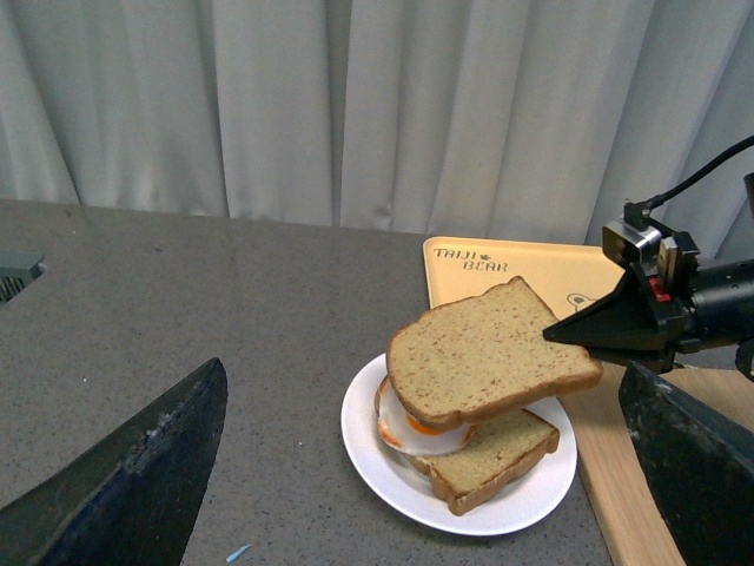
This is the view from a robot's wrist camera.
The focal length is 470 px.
Which vertical way does the arm shift, in its camera's picture, to aim straight at the plate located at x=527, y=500? down
Quick check: fingertips to the plate, along the approach axis, how far? 146 mm
Need to know: does aligning with the plate require a leftward move of the jaws? Write 1 for yes and 0 for no. 0
